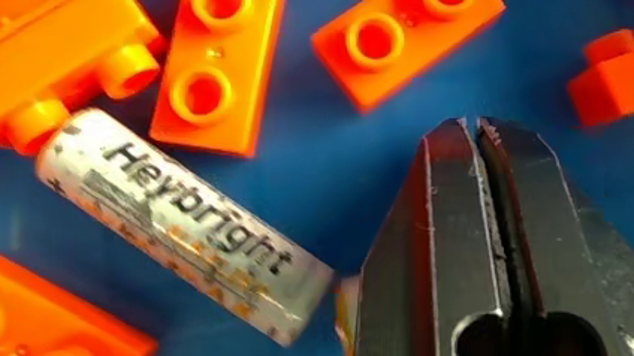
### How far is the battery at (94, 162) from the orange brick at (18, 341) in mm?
27

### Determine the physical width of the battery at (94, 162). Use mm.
14

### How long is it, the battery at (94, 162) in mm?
48

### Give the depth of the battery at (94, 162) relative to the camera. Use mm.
89

